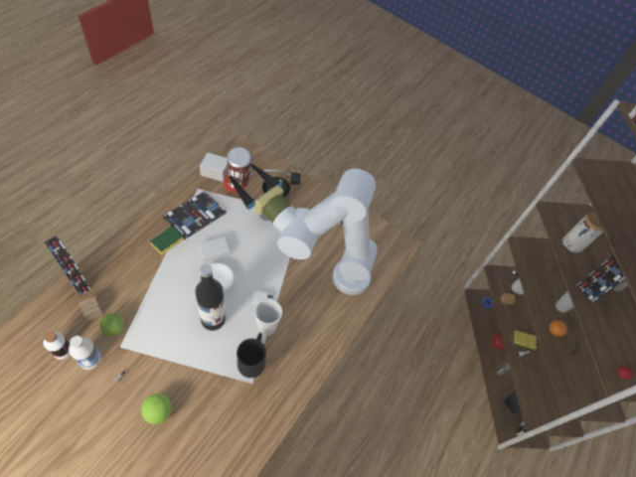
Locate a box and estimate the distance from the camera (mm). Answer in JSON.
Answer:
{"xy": [214, 167], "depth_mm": 1667}

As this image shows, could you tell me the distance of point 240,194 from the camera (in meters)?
1.236

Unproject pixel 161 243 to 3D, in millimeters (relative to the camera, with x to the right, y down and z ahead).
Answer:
(-520, 18, 1482)

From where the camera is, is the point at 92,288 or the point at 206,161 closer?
the point at 92,288

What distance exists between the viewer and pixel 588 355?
1.775 metres

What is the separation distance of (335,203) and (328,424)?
1.193 meters

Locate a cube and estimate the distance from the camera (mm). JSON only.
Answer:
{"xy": [91, 309], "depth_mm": 1301}

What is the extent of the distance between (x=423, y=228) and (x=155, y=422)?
190.0cm

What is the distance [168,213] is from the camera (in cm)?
157.4

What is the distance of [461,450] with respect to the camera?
6.522 ft

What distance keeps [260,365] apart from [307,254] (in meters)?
0.331

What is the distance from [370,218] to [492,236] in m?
1.289

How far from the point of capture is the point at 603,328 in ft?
5.134

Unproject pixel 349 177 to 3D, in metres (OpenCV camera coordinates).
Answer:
(0.081, -0.159, 1.193)

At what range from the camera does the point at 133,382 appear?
1.246 m

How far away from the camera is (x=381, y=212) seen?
105.92 inches

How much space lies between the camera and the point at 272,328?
4.353ft

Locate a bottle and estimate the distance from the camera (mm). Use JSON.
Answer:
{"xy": [57, 344], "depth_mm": 1196}

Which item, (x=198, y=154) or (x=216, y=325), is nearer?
(x=216, y=325)

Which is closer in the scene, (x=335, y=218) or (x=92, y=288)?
(x=335, y=218)
